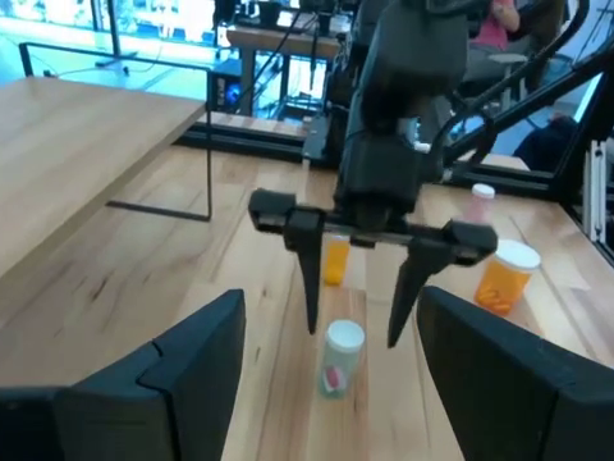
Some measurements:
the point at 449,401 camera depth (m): 0.090
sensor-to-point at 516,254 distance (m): 0.413
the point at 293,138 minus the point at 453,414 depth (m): 0.641
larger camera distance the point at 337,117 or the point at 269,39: point at 269,39
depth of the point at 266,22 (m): 1.972
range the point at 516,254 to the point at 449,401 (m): 0.368
